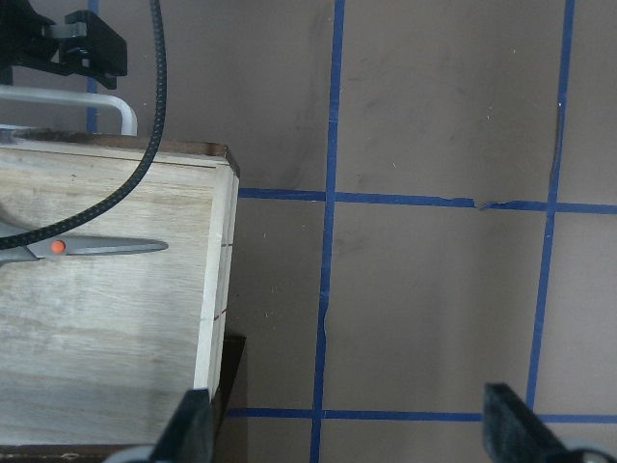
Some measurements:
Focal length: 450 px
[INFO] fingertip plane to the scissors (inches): 7.4
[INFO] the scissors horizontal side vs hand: left
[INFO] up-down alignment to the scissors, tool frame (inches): up by 1.1
